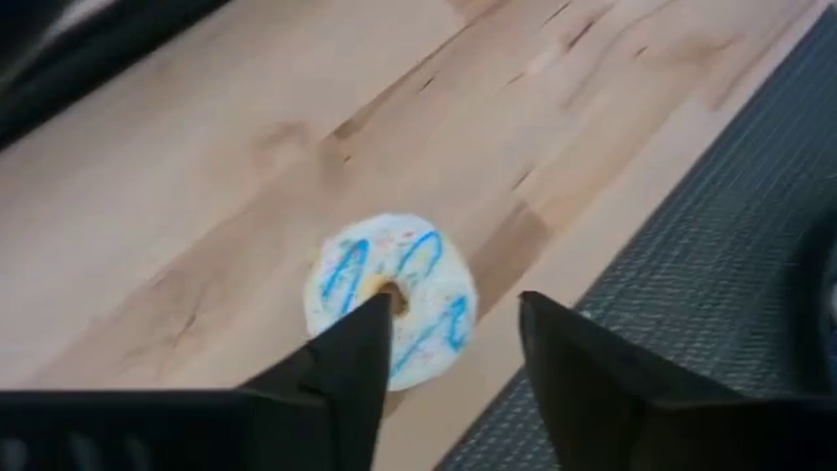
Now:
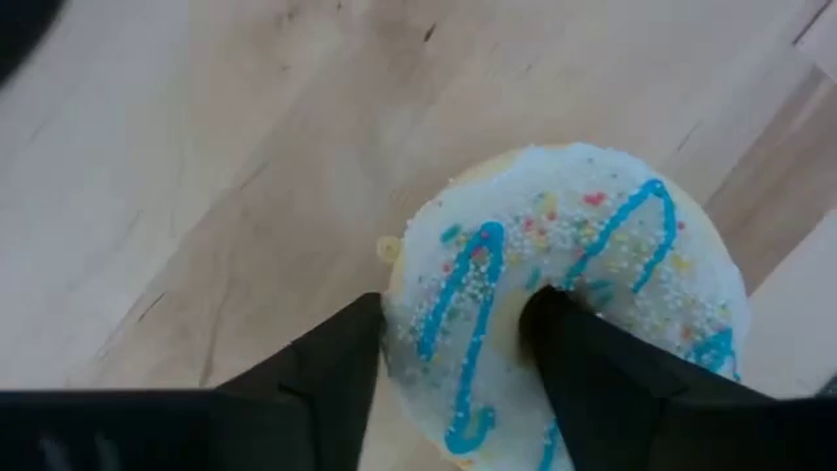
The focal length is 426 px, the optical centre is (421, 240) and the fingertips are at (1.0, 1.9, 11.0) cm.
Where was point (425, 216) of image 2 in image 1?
[333, 238]
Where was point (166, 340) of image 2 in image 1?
[166, 301]
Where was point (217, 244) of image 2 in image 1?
[213, 248]
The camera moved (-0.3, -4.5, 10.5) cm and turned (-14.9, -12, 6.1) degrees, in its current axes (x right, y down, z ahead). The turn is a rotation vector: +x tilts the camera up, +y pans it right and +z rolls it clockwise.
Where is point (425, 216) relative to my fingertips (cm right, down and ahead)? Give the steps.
In image 1: (333, 238)
Lens distortion: small
With the camera's turn undone = (333, 238) rotated by (14.9, 12, -6.1) degrees = (417, 130)
Shift in y = 130 − 216 = -86 px
Pixels from centre = 130 − 240 = -110 px
Depth = (focal length × move down − pixels from centre × move ahead) / shift = (426 × (-4.5) − (-110) × 10.5) / (-86) = (-1917 − (-1155)) / (-86) = -762 / (-86) = 8.9 cm
Right of the camera = (x − centre x) × depth / focal length = (425 − 421) × 8.9 / 426 = 0.1 cm
Down from the camera = (y − centre y) × depth / focal length = (216 − 240) × 8.9 / 426 = -0.5 cm
Offset = (right, down, depth) − fingertips = (0.1, -0.5, 8.9) − (1.0, 1.9, 11.0) = (-0.9, -2.4, -2.1) cm
Between the fingers? no
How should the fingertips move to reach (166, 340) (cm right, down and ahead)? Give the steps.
In image 1: (166, 301)
Lens distortion: small
With the camera's turn undone = (166, 301) rotated by (14.9, 12, -6.1) degrees = (278, 209)
Shift in y = 209 − 340 = -131 px
Pixels from centre = 209 − 240 = -31 px
Depth = (focal length × move down − pixels from centre × move ahead) / shift = (426 × (-4.5) − (-31) × 10.5) / (-131) = (-1917 − (-325.5)) / (-131) = -1591.5 / (-131) = 12.1 cm
Right of the camera = (x − centre x) × depth / focal length = (166 − 421) × 12.1 / 426 = -7.2 cm
Down from the camera = (y − centre y) × depth / focal length = (340 − 240) × 12.1 / 426 = 2.8 cm
Offset = (right, down, depth) − fingertips = (-7.2, 2.8, 12.1) − (1.0, 1.9, 11.0) = (-8.2, 0.9, 1.1) cm
Between the fingers? no
